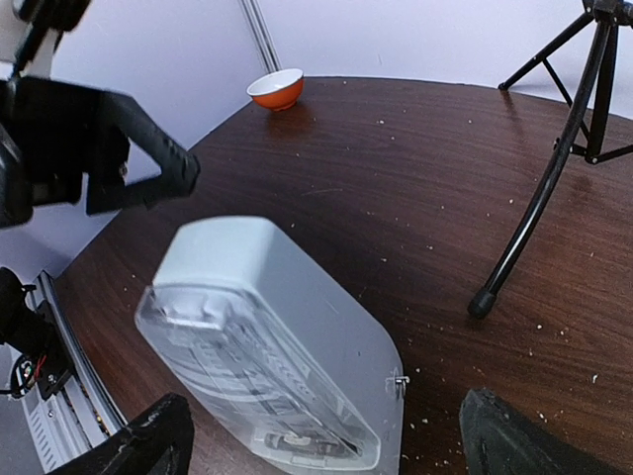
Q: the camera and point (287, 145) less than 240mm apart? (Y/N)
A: N
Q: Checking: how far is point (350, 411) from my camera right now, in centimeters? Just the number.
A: 13.0
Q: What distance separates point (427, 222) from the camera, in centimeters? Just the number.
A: 34.2
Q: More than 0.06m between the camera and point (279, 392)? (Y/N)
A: Y
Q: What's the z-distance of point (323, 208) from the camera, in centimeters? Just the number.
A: 39.9
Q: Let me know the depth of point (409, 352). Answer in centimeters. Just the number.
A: 25.3
